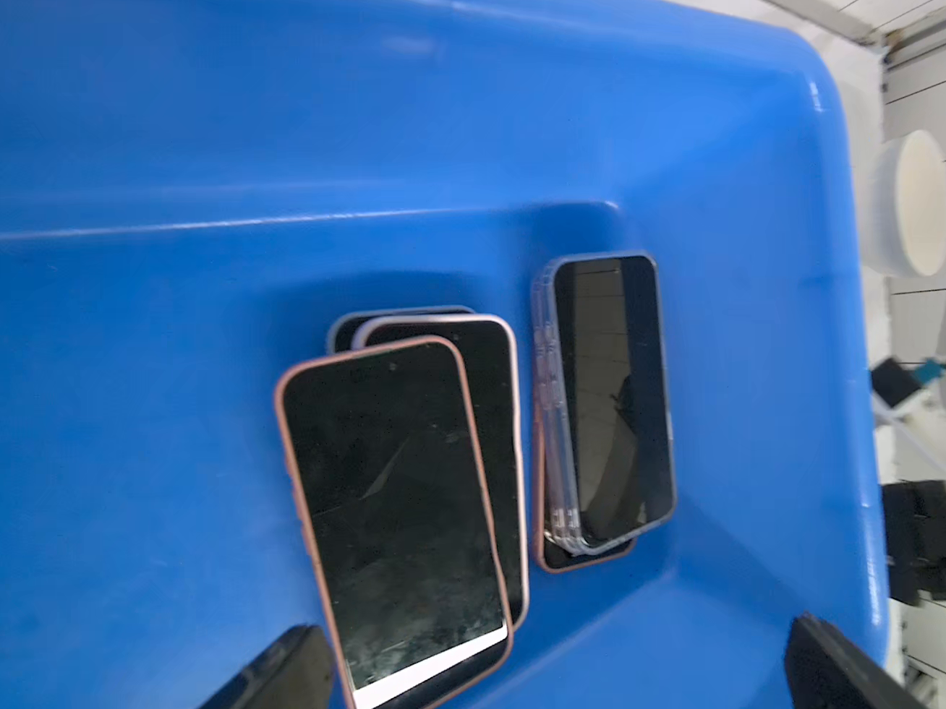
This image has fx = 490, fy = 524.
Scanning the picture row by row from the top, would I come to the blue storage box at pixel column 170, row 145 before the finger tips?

yes

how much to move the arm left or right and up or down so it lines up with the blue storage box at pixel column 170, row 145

left by 107 millimeters, up by 77 millimeters

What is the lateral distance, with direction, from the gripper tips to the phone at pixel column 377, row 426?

left by 65 millimeters

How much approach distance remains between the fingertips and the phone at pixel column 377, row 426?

roughly 103 millimeters

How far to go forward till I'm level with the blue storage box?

roughly 92 millimeters

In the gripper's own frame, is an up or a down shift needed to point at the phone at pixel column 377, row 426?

down

